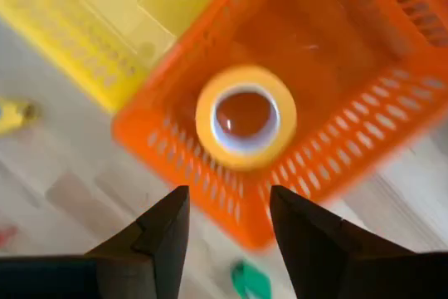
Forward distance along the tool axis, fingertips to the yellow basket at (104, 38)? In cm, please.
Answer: 8.9
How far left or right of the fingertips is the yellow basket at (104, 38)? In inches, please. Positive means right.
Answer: -3.0
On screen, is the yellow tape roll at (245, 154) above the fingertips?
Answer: yes
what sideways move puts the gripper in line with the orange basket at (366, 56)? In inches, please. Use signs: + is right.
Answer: +3.4
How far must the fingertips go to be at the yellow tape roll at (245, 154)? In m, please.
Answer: 0.065
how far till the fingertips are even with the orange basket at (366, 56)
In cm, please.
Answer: 7.9
